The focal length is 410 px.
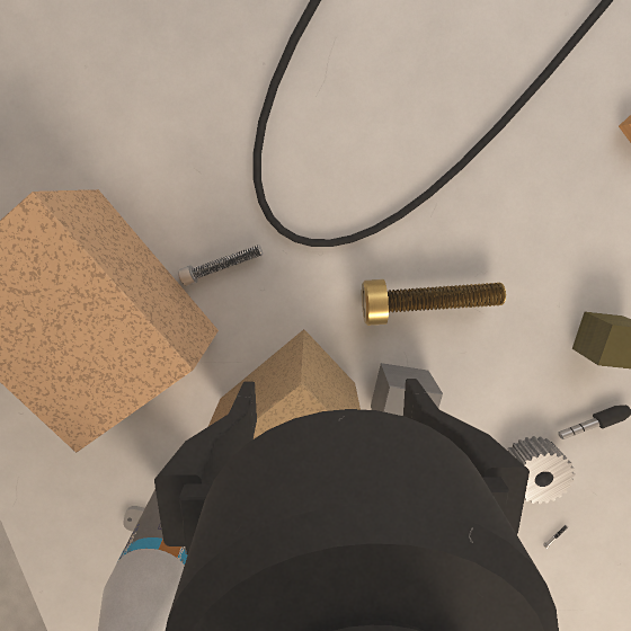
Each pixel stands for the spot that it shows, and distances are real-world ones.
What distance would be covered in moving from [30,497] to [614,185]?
1.633ft

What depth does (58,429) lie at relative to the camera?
0.242 meters

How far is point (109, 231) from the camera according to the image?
24.3 centimetres

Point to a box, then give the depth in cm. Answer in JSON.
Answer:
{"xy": [89, 316], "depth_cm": 22.0}

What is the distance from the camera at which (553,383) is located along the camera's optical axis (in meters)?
0.309

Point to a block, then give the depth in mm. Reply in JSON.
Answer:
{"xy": [604, 339], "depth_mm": 269}

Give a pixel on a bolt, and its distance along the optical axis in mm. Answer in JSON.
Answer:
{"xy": [425, 299], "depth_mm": 265}

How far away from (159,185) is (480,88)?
209 millimetres

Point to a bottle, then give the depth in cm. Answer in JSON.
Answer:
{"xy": [143, 578], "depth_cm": 22.9}

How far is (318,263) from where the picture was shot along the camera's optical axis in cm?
28.0

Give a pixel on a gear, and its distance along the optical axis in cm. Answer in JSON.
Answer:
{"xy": [547, 462], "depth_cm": 30.5}

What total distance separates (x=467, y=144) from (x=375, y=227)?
7.6 centimetres

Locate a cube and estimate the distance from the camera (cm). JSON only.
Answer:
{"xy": [394, 384], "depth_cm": 27.1}

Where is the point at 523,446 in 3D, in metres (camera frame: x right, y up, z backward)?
(0.162, -0.102, -0.317)

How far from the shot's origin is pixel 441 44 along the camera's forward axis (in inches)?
9.44

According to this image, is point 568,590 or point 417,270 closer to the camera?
point 417,270

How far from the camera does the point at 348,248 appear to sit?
0.907 feet

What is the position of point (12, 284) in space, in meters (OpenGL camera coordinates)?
(-0.160, 0.016, -0.215)

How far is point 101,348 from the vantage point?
0.226m

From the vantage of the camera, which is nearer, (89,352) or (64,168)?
(89,352)

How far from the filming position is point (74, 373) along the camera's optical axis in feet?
0.758

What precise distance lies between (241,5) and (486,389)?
301mm

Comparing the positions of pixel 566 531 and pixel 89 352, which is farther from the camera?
pixel 566 531
